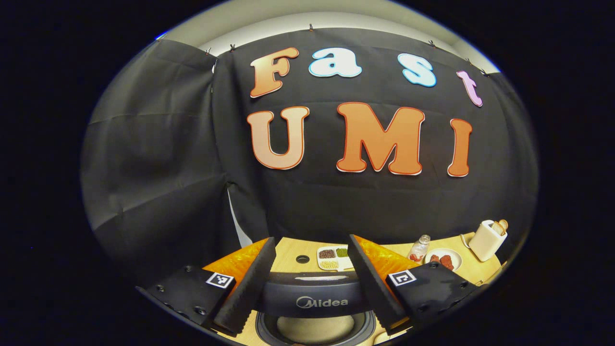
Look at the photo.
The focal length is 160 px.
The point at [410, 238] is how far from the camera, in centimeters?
That's 58 centimetres.

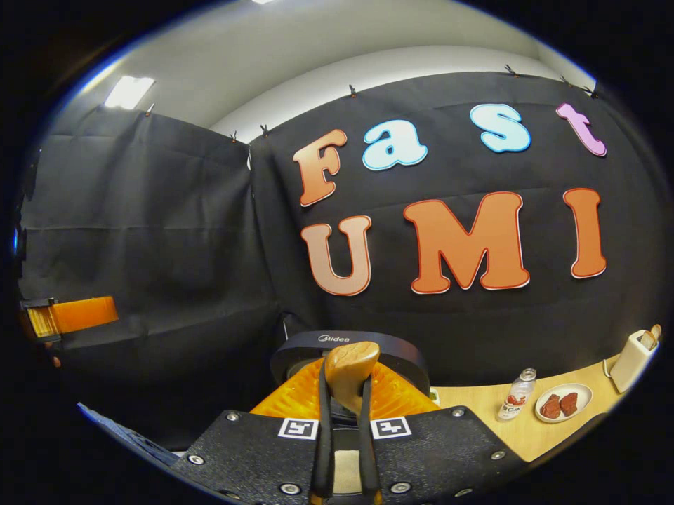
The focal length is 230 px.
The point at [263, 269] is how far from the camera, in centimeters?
That's 108 centimetres.

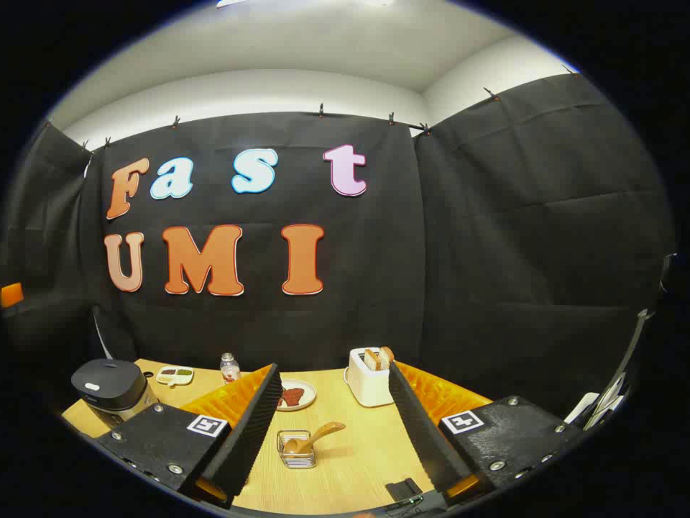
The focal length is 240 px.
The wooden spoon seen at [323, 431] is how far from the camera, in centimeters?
That's 30 centimetres.

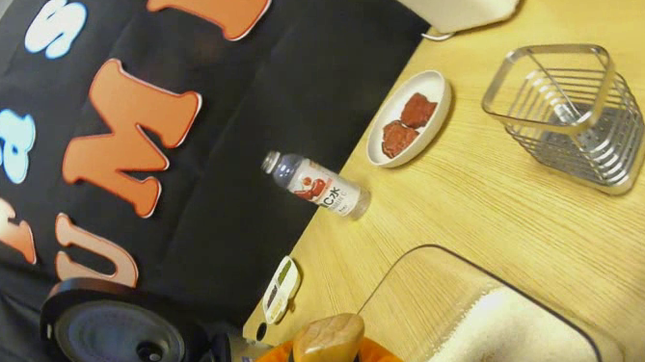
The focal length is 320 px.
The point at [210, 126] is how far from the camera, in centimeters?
That's 66 centimetres.

